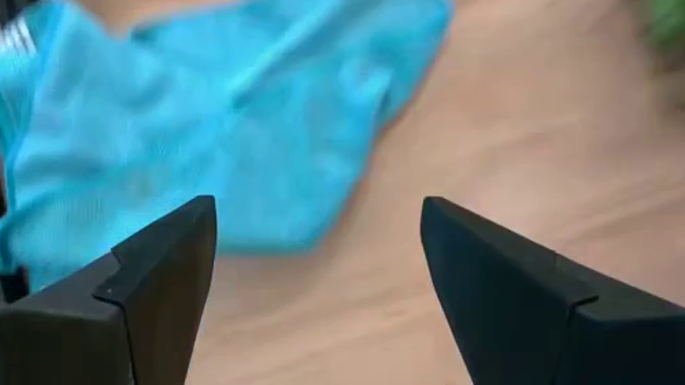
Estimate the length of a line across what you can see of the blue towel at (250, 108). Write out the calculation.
True size ≈ 25.1 cm
Endpoints: (3, 159), (424, 73)
Apparent size = sqrt((424 - 3)^2 + (159 - 73)^2) = 430 px
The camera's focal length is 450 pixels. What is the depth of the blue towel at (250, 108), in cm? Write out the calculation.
Depth = focal length * true size / apparent size = 450 * 25.1 / 430 = 26.3 cm
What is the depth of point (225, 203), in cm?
24.8
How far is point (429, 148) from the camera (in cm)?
27.6
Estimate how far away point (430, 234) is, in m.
0.10
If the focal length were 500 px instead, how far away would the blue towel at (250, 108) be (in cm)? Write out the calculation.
Depth = focal length * true size / apparent size = 500 * 25.1 / 430 = 29.2 cm
